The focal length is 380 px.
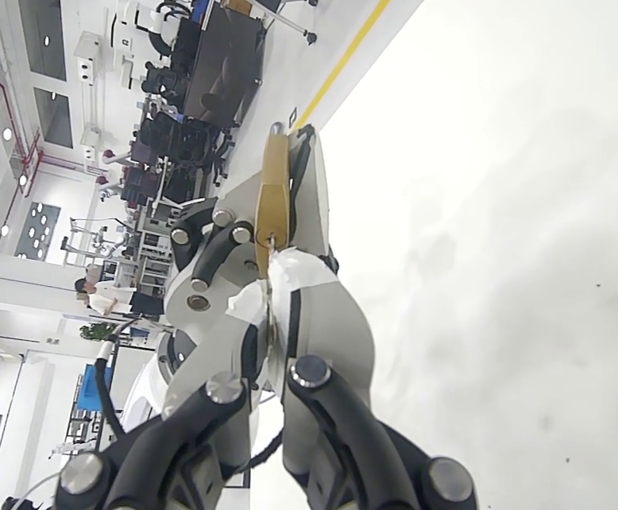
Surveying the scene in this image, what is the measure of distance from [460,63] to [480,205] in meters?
0.142

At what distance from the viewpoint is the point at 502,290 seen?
27.8 cm

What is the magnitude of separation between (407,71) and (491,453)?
372mm

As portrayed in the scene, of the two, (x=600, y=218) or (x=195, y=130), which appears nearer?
(x=600, y=218)

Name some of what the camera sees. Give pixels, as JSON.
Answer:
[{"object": "small silver key", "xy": [272, 329]}]

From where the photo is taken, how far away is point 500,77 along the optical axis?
319 millimetres

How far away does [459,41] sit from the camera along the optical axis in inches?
14.50

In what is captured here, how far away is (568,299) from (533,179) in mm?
85

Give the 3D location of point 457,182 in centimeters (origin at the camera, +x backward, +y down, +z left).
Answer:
(-33.7, -6.1, -12.4)

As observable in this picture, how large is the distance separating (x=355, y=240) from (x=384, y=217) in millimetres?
52

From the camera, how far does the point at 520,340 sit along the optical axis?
10.18 inches

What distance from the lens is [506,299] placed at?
0.900 feet

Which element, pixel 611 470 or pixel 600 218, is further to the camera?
pixel 600 218

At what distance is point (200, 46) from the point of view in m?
3.664

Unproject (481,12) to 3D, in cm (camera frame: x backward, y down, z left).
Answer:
(-35.0, -20.9, -14.9)

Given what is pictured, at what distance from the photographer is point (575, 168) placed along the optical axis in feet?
0.830

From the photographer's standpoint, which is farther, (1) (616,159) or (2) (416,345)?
(2) (416,345)

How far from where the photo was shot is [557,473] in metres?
0.220
